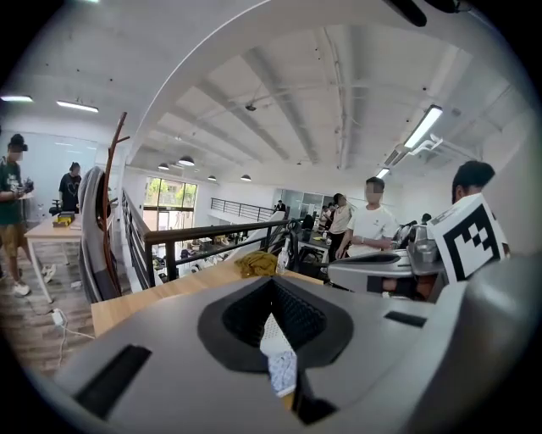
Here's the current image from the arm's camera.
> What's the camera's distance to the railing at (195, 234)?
Around 843 millimetres
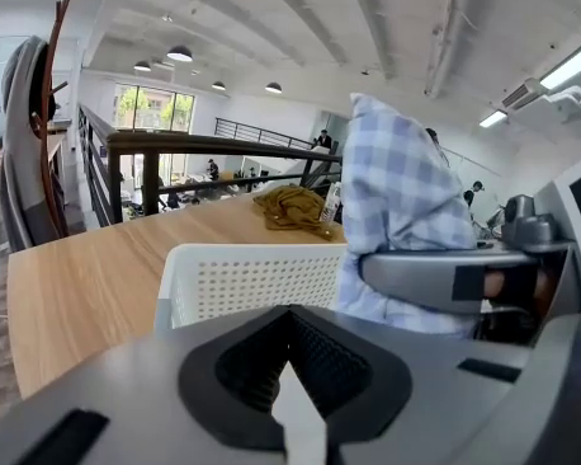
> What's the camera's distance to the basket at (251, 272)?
Around 285 millimetres
